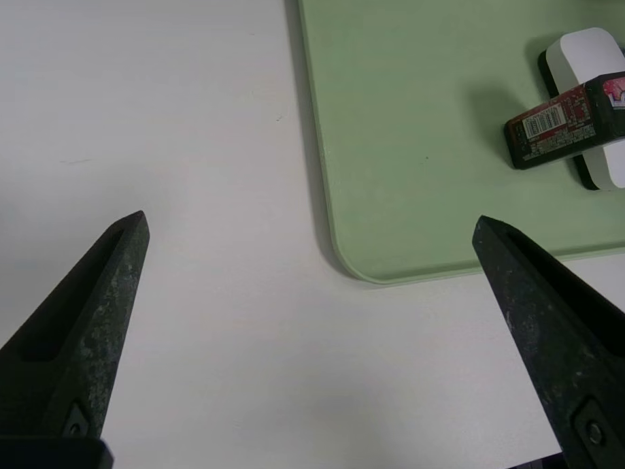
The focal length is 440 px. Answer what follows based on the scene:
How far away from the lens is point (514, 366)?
1.092 feet

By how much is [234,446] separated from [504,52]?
0.36 m

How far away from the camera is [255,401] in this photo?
262 mm

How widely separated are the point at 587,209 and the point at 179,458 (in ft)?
1.19

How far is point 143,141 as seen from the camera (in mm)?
260

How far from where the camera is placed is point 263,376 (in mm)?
266

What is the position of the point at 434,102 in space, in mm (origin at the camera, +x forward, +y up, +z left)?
(340, 99, -91)

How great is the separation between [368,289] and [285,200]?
8.2cm

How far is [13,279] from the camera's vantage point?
8.81 inches

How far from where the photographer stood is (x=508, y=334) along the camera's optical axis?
1.098ft

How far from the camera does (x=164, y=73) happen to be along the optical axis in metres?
0.27

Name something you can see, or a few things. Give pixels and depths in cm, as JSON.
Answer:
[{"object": "case", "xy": [602, 109], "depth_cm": 28.5}]

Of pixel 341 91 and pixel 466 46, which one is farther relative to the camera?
pixel 466 46

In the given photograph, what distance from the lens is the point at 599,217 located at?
0.38 metres

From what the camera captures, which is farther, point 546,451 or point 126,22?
point 546,451

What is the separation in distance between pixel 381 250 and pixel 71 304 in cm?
24.2

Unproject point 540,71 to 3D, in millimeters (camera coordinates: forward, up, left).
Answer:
(383, 136, -189)

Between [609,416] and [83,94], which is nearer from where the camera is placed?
[609,416]
